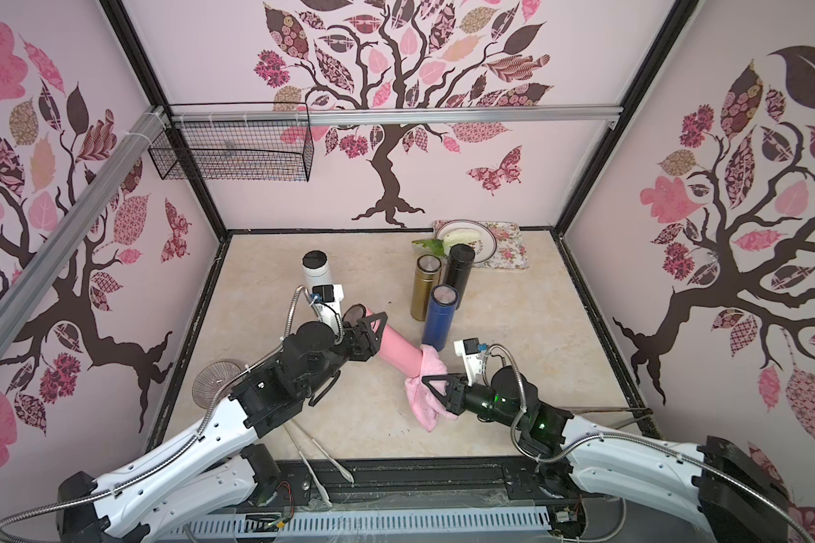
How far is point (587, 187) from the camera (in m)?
1.11
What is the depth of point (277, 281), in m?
1.11
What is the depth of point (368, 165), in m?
1.10
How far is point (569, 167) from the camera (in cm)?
113.1
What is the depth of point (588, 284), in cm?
114.8
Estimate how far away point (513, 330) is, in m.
0.99
